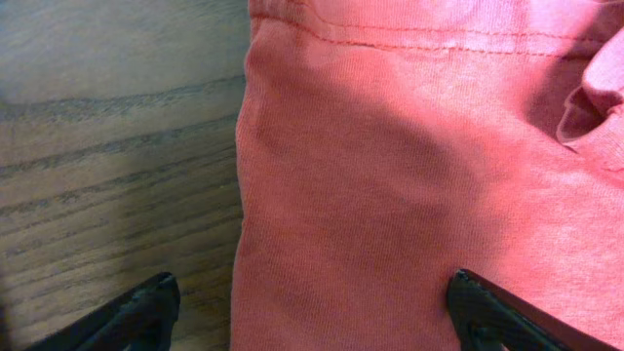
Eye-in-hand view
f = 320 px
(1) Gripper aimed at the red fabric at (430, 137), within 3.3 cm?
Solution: no
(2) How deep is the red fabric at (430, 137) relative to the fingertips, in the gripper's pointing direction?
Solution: 23 mm
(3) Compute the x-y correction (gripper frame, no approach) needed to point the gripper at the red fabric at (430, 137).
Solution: 37 mm right; 40 mm up
